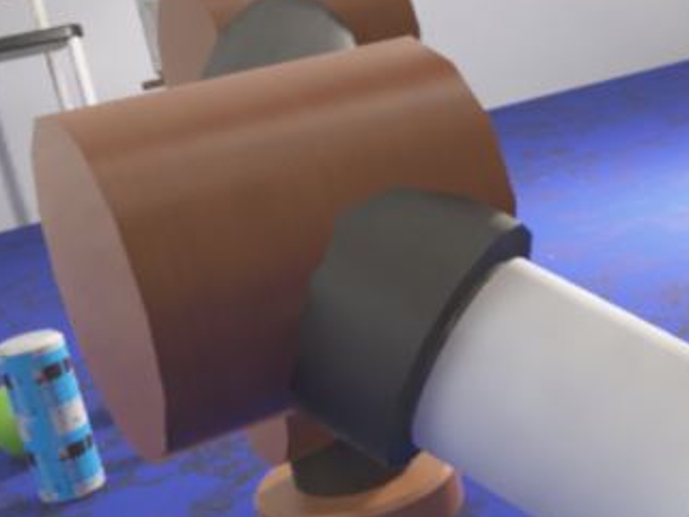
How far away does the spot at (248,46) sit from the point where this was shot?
42.5 cm
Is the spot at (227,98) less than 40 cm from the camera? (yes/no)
yes
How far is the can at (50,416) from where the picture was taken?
82.0 cm
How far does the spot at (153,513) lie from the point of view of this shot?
77.9 cm
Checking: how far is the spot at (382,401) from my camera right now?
27.3 cm
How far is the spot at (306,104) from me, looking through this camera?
29.3 cm
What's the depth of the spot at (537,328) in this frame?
26.9 cm
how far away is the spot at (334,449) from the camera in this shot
64.5 cm
